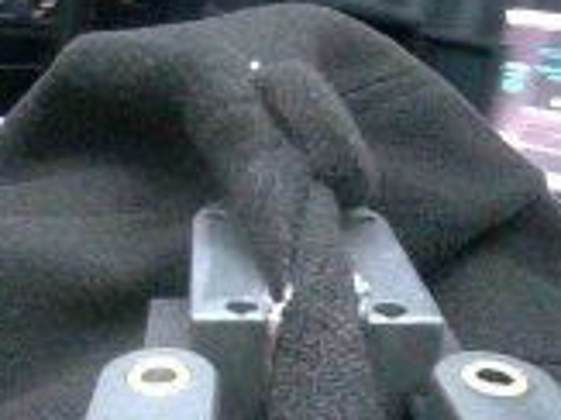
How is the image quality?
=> The image is grainy, low in resolution and a little blurry.
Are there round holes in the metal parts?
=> Yes, several
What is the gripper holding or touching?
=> Dark grey fabric
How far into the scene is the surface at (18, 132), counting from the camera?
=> 155 millimeters
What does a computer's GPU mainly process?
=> Graphics and parallel calculations
